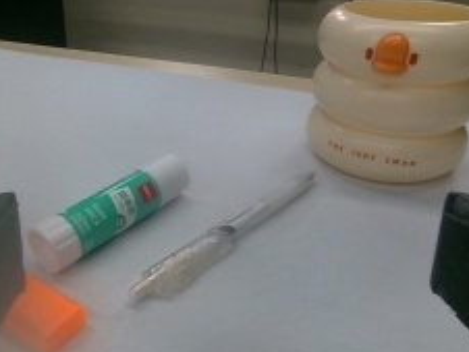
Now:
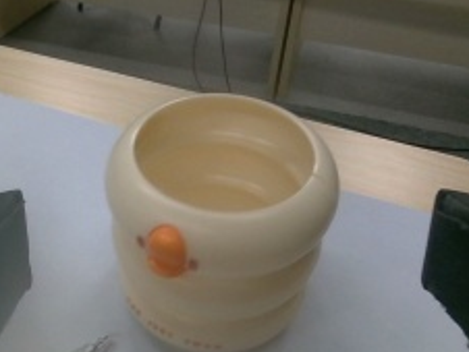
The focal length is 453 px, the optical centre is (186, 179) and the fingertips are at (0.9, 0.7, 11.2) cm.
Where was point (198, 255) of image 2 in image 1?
[418, 50]
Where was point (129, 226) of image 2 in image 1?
[359, 45]
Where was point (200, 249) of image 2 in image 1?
[420, 44]
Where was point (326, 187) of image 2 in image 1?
out of view
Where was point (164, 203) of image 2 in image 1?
[388, 22]
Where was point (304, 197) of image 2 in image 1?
out of view
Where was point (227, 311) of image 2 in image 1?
[427, 118]
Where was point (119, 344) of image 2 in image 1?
[322, 180]
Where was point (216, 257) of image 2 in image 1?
[432, 51]
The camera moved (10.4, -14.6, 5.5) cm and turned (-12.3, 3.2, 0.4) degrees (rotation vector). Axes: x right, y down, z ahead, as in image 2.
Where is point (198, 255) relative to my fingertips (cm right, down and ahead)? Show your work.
Same point in image 1: (418, 50)
Lens distortion: small
With the camera's turn undone = (418, 50) rotated by (12.3, -3.2, -0.4) degrees = (405, -60)
Shift in y = -60 - 255 = -315 px
Pixels from centre = -60 - 179 = -239 px
Depth = (focal length × move down - pixels from centre × move ahead) / shift = (453 × (-14.6) - (-239) × 5.5) / (-315) = (-6613.8 - (-1314.5)) / (-315) = -5299.3 / (-315) = 16.8 cm
Right of the camera = (x - centre x) × depth / focal length = (198 - 186) × 16.8 / 453 = 0.4 cm
Down from the camera = (y - centre y) × depth / focal length = (255 - 179) × 16.8 / 453 = 2.8 cm
Offset = (right, down, depth) - fingertips = (0.4, 2.8, 16.8) - (0.9, 0.7, 11.2) = (-0.5, 2.1, 5.6) cm
Would the fingertips close on that exact spot? no
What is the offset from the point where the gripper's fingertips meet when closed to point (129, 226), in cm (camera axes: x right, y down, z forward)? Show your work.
Same point in image 1: (359, 45)
Lens distortion: small
With the camera's turn undone = (359, 45) rotated by (12.3, -3.2, -0.4) degrees = (344, -67)
Shift in y = -67 - 226 = -293 px
Pixels from centre = -67 - 179 = -246 px
Depth = (focal length × move down - pixels from centre × move ahead) / shift = (453 × (-14.6) - (-246) × 5.5) / (-293) = (-6613.8 - (-1353)) / (-293) = -5260.8 / (-293) = 18.0 cm
Right of the camera = (x - centre x) × depth / focal length = (129 - 186) × 18.0 / 453 = -2.3 cm
Down from the camera = (y - centre y) × depth / focal length = (226 - 179) × 18.0 / 453 = 1.9 cm
Offset = (right, down, depth) - fingertips = (-2.3, 1.9, 18.0) - (0.9, 0.7, 11.2) = (-3.2, 1.2, 6.8) cm
Would the fingertips close on that exact spot? no
